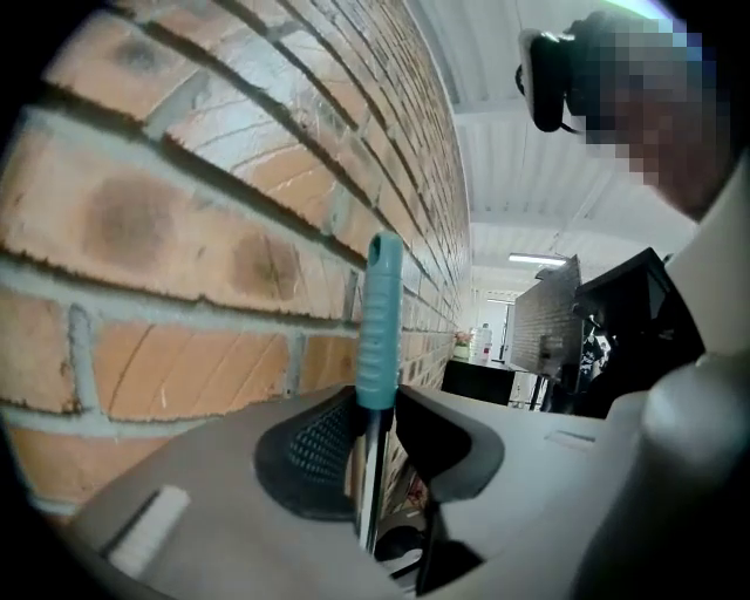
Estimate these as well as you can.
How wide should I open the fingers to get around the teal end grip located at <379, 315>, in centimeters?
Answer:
2.2 cm
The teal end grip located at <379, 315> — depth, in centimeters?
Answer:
9.7 cm
